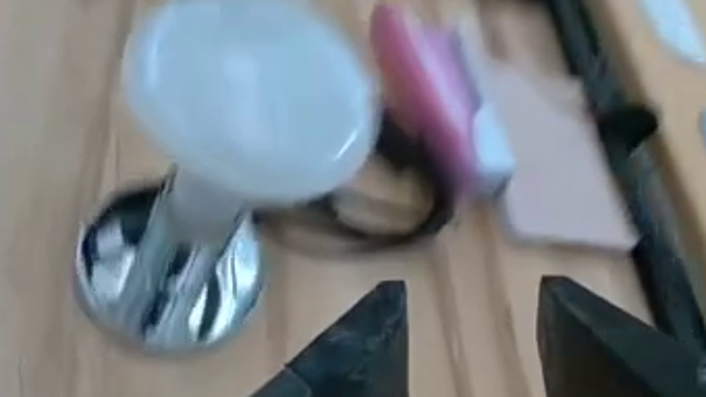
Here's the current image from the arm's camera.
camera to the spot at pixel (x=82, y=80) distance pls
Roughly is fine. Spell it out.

forty-two centimetres

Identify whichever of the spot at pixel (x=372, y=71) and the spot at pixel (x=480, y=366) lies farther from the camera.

the spot at pixel (x=372, y=71)

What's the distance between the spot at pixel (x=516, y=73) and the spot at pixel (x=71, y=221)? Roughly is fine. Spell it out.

thirty-eight centimetres

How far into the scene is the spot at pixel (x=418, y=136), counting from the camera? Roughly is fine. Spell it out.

fifty centimetres

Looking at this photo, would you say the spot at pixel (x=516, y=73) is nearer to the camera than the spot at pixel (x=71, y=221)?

no

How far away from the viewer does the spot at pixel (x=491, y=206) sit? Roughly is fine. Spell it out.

fifty centimetres

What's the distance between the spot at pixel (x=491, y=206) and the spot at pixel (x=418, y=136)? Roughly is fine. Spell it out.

eight centimetres

